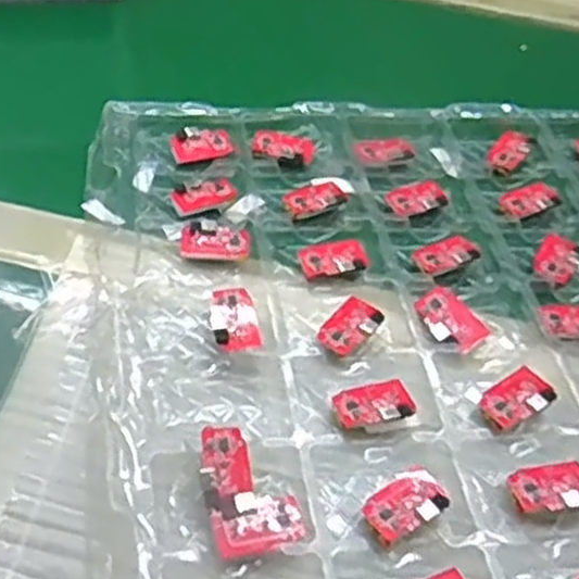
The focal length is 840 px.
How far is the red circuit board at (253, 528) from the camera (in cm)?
34.0
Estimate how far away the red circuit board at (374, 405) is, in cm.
38.2
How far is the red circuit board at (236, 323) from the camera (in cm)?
40.7
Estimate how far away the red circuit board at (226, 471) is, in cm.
35.2
